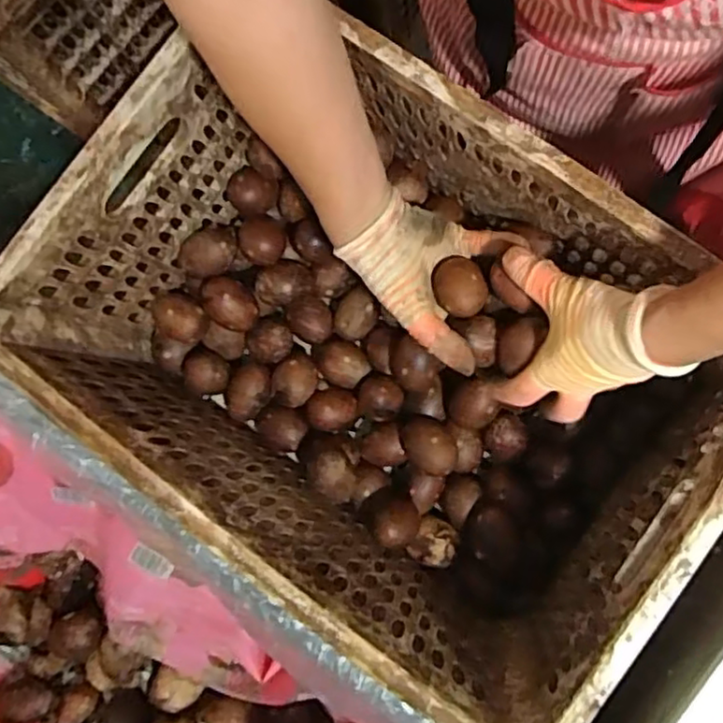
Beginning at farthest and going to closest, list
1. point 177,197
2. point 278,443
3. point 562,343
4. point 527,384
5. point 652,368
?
point 278,443
point 177,197
point 527,384
point 562,343
point 652,368

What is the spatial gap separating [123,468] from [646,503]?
334 millimetres

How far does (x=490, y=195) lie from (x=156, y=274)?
0.279 m

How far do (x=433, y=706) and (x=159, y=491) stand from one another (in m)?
0.195

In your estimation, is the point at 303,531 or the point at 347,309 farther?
the point at 347,309

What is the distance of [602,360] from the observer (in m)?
0.364

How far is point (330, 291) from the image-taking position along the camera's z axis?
1.894 ft

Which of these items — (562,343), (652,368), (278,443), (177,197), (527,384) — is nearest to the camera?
(652,368)

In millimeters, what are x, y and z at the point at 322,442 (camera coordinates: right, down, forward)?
(-31, 69, 568)

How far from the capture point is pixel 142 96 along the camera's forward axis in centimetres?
42.0

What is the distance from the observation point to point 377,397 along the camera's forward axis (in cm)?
54.4

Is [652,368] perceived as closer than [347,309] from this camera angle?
Yes

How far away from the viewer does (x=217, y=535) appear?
1.275ft

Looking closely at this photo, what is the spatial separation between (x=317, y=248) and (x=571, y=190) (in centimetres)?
23.0

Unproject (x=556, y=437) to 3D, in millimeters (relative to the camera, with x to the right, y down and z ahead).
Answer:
(162, 62, 520)

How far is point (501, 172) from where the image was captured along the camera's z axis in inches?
16.79

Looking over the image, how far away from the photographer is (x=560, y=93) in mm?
447

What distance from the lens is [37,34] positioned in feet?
2.151

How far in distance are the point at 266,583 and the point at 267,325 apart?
240 mm

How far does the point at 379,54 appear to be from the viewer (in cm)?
39.6

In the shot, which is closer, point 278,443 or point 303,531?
point 303,531

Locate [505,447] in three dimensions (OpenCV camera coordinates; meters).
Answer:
(0.119, 0.070, 0.524)

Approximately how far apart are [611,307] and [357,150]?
185 millimetres
